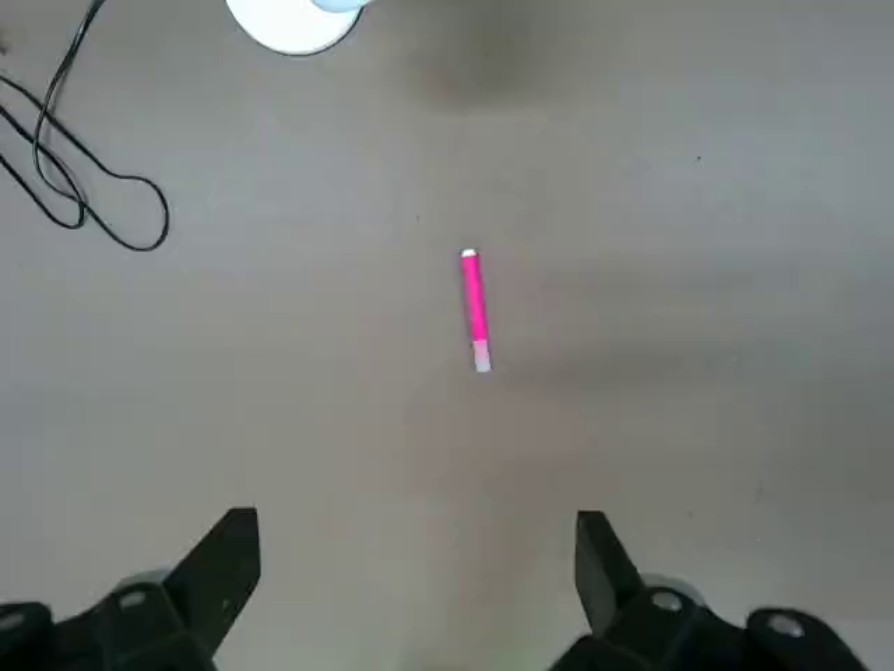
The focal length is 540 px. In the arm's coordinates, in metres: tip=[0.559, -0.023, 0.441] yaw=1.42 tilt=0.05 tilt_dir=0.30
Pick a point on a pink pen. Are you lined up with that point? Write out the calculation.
Pink pen: at (475, 309)
Spot straight below the gripper: (439, 319)
Error right in the picture ~ 0.039 m
Error up in the picture ~ 0.012 m
Picture right, in the arm's axes = (cos(yaw), sin(yaw)) = (cos(1.42), sin(1.42)) = (0.150, 0.989)
Picture up, in the arm's axes = (-sin(yaw), cos(yaw)) = (-0.989, 0.150)
Move = error right * picture right + error up * picture up = 0.039 * (0.150, 0.989) + 0.012 * (-0.989, 0.150) = (-0.006, 0.040) m
Target = tip + move = (0.559, -0.023) + (-0.006, 0.040) = (0.553, 0.017) m
Distance to move = sqrt((-0.006)**2 + 0.040**2) = 0.040 m
Lined up (within 0.02 m)? 0.040 >= 0.02, so no
